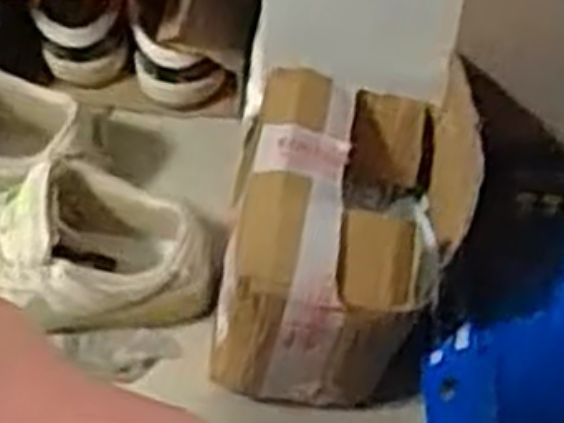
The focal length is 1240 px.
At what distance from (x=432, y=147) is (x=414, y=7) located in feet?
0.37

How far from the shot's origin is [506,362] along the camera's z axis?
906 millimetres

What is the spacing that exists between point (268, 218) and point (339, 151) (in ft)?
0.24

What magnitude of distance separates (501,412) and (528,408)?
20 mm

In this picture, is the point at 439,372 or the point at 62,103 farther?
the point at 62,103

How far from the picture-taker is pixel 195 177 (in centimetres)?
114.1

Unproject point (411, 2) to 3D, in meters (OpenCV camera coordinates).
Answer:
(0.097, -0.157, 0.928)

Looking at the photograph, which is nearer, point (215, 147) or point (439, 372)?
point (439, 372)

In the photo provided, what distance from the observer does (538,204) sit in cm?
98.4

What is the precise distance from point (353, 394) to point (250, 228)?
0.540ft

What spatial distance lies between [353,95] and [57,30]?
0.31 m

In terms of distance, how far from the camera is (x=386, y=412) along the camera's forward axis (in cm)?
99.5

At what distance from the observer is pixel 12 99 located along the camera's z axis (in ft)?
3.43

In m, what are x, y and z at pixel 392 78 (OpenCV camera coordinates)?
(0.087, -0.103, 0.960)

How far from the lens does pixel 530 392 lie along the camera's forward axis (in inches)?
35.05

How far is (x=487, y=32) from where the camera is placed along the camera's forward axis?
909 millimetres

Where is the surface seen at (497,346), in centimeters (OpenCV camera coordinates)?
(16.0, 10.0, 91.2)

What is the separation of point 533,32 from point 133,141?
417 millimetres

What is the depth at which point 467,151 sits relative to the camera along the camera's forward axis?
3.126 ft

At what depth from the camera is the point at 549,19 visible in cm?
87.6
